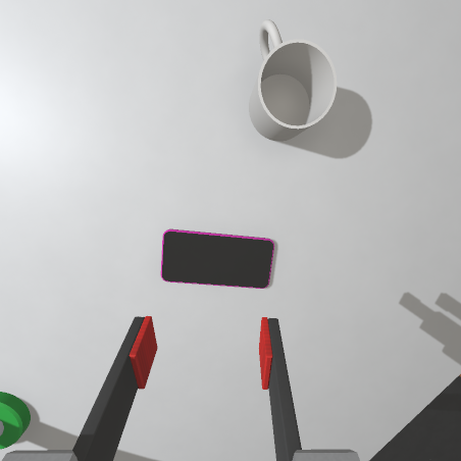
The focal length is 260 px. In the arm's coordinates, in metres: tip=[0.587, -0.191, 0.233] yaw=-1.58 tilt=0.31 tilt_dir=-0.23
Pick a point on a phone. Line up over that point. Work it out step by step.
Phone: at (216, 259)
Where the gripper would land: (214, 226)
Error right in the image ≈ 0.002 m
Error up in the image ≈ -0.047 m
Image right, in the arm's axes = (cos(yaw), sin(yaw)) = (cos(-1.58), sin(-1.58)) = (-0.009, -1.000)
Image up, in the arm's axes = (-sin(yaw), cos(yaw)) = (1.000, -0.009)
Move = error right × image right + error up × image up = 0.002 × (-0.009, -1.000) + (-0.047) × (1.000, -0.009) = (-0.047, -0.002) m
New position = tip + move = (0.587, -0.191) + (-0.047, -0.002) = (0.540, -0.193) m
Distance to move = √((-0.047)² + (-0.002)²) = 0.047 m
Lined up before moving (within 0.02 m)? 0.047 ≥ 0.02, so no
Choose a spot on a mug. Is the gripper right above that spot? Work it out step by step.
Mug: at (291, 86)
Where the gripper would land: (214, 226)
Error right in the image ≈ 0.098 m
Error up in the image ≈ 0.186 m
Image right, in the arm's axes = (cos(yaw), sin(yaw)) = (cos(-1.58), sin(-1.58)) = (-0.009, -1.000)
Image up, in the arm's axes = (-sin(yaw), cos(yaw)) = (1.000, -0.009)
Move = error right × image right + error up × image up = 0.098 × (-0.009, -1.000) + 0.186 × (1.000, -0.009) = (0.185, -0.100) m
New position = tip + move = (0.587, -0.191) + (0.185, -0.100) = (0.772, -0.291) m
Distance to move = √(0.185² + (-0.100)²) = 0.210 m
Lined up (within 0.02 m)? 0.210 ≥ 0.02, so no
